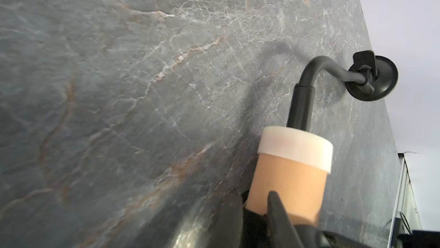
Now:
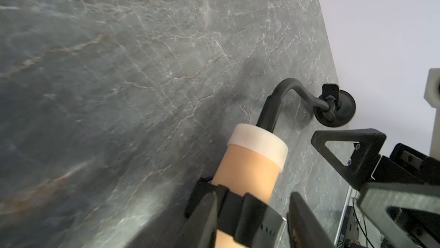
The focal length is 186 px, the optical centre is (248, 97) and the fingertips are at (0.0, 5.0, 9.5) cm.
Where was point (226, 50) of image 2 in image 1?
[296, 52]
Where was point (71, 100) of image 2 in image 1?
[204, 90]
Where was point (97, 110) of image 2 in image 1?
[219, 99]
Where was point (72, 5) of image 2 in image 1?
[202, 13]
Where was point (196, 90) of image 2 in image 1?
[277, 88]
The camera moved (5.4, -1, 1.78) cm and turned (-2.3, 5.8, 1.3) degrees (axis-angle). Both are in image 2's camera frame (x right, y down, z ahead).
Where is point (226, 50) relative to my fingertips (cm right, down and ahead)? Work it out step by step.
Same point in image 1: (296, 52)
Lens distortion: small
Corrected for the turn = (296, 52) rotated by (2.3, -5.8, -1.3) degrees = (276, 44)
Disparity in x = 276 − 226 = 50 px
Pixels from centre = 276 − 248 = 28 px
Depth = (focal length × move right − pixels from centre × move ahead) ÷ disparity = (186 × 5.4 − 28 × 1.78) ÷ 50 = (1004.4 − 49.84) ÷ 50 = 954.56 ÷ 50 = 19.1 cm
Right of the camera ≈ -2.3 cm
Down from the camera ≈ -4.6 cm
From the fingertips = (right, down, depth) − fingertips = (-2.3, -4.6, 19.1) − (0.0, 5.0, 9.5) = (-2.3, -9.6, 9.6) cm
Would the fingertips close on that exact spot? no
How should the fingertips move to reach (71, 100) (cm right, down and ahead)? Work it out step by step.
Same point in image 1: (204, 90)
Lens distortion: small
Corrected for the turn = (204, 90) rotated by (2.3, -5.8, -1.3) degrees = (183, 83)
Disparity in x = 183 − 71 = 112 px
Pixels from centre = 183 − 248 = -65 px
Depth = (focal length × move right − pixels from centre × move ahead) ÷ disparity = (186 × 5.4 − (-65) × 1.78) ÷ 112 = (1004.4 − (-115.7)) ÷ 112 = 1120.1 ÷ 112 = 10.0 cm
Right of the camera = (x − centre x) × depth ÷ focal length = (71 − 248) × 10.0 ÷ 186 = -9.5 cm
Down from the camera = (y − centre y) × depth ÷ focal length = (100 − 97) × 10.0 ÷ 186 = 0.2 cm
From the fingertips = (right, down, depth) − fingertips = (-9.5, 0.2, 10.0) − (0.0, 5.0, 9.5) = (-9.5, -4.8, 0.5) cm
Would the fingertips close on that exact spot? no
